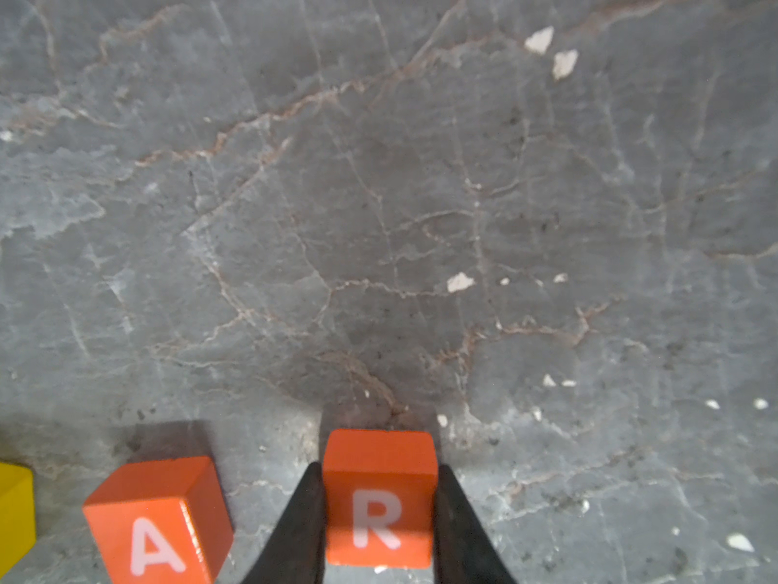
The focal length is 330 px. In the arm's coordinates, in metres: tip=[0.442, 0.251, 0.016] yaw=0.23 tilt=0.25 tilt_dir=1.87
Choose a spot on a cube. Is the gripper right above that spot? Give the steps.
Cube: at (158, 521)
Where the gripper would land: (387, 478)
Gap right in the picture ≈ -0.061 m
Gap up in the picture ≈ -0.005 m
Picture right, in the arm's axes = (cos(yaw), sin(yaw)) = (cos(0.23), sin(0.23)) = (0.974, 0.228)
Picture up, in the arm's axes = (-sin(yaw), cos(yaw)) = (-0.228, 0.974)
Move = gap right × picture right + gap up × picture up = -0.061 × (0.974, 0.228) + (-0.005) × (-0.228, 0.974) = (-0.058, -0.019) m
Target = tip + move = (0.442, 0.251) + (-0.058, -0.019) = (0.384, 0.232) m
Length of the move = √((-0.058)² + (-0.019)²) = 0.061 m
Lined up (within 0.02 m)? 0.061 ≥ 0.02, so no
